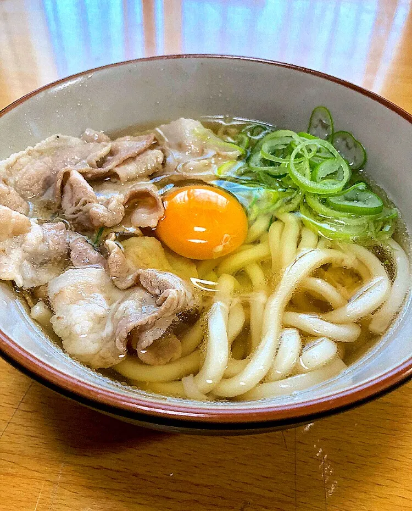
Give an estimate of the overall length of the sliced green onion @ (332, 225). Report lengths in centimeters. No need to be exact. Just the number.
3

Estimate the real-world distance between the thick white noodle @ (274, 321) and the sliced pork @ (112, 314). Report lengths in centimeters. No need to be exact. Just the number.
7

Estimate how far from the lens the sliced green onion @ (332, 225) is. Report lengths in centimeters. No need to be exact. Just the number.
32

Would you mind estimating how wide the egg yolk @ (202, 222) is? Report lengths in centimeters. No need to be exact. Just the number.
4

